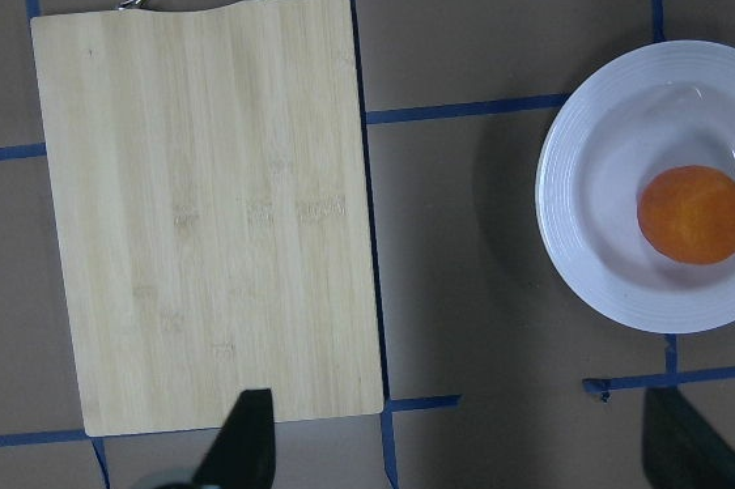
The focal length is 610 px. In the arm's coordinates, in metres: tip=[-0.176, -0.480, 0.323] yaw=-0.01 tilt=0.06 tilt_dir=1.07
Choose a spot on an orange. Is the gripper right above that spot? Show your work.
Orange: at (695, 213)
Spot straight below the gripper: (413, 233)
Gap right in the image ≈ 0.193 m
Gap up in the image ≈ 0.019 m
Image right, in the arm's axes = (cos(yaw), sin(yaw)) = (cos(-0.01), sin(-0.01)) = (1.000, -0.010)
Image up, in the arm's axes = (-sin(yaw), cos(yaw)) = (0.010, 1.000)
Move = gap right × image right + gap up × image up = 0.193 × (1.000, -0.010) + 0.019 × (0.010, 1.000) = (0.193, 0.017) m
Target = tip + move = (-0.176, -0.480) + (0.193, 0.017) = (0.017, -0.463) m
Length of the move = √(0.193² + 0.017²) = 0.194 m
Lined up (within 0.02 m)? 0.194 ≥ 0.02, so no
